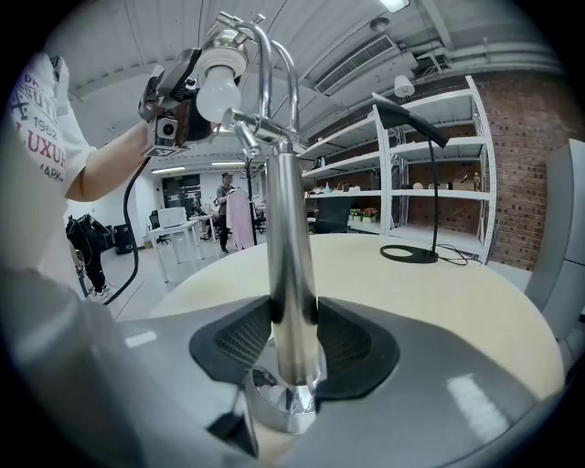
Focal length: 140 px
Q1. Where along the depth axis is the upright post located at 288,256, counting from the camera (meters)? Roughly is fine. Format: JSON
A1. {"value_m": 0.1}

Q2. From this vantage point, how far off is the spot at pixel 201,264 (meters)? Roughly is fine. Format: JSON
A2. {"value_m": 2.1}

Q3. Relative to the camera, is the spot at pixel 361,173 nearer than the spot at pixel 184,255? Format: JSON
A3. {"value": true}

